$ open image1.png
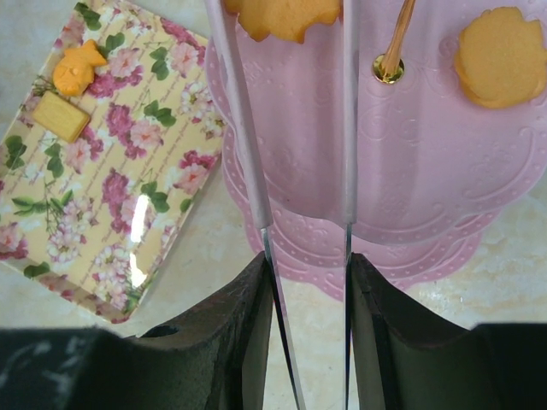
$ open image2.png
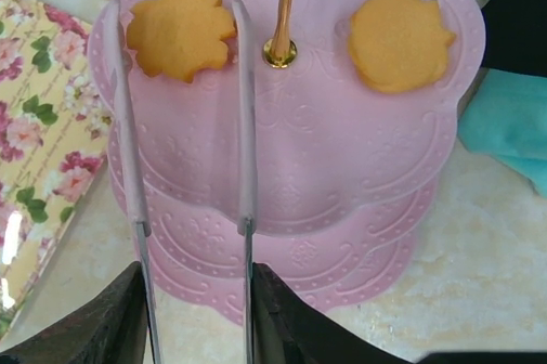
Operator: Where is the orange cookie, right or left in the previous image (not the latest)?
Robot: Right
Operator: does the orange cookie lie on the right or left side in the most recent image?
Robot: Left
